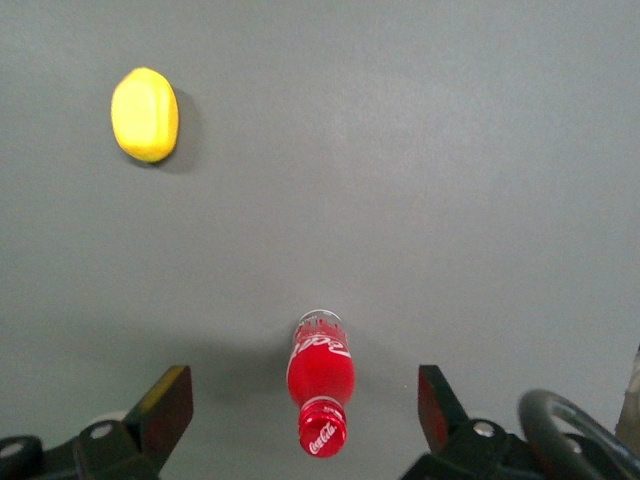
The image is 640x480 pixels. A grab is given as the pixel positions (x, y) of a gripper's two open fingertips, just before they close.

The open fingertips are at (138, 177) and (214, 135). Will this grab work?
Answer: No

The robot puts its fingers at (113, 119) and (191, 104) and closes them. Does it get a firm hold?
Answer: Yes

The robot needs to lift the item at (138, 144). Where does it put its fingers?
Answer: [[117, 144], [191, 98]]

